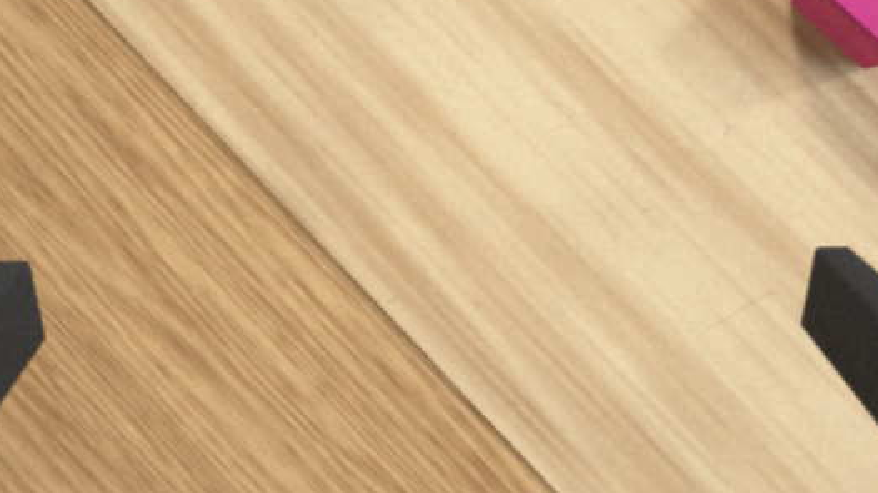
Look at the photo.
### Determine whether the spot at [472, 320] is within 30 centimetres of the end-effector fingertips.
Yes.

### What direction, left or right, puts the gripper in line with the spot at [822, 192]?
Right.

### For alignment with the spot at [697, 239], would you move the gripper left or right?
Right.

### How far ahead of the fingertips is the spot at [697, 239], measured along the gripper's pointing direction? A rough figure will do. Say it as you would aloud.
Twelve centimetres.

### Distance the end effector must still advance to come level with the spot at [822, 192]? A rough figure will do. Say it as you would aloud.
Twelve centimetres.

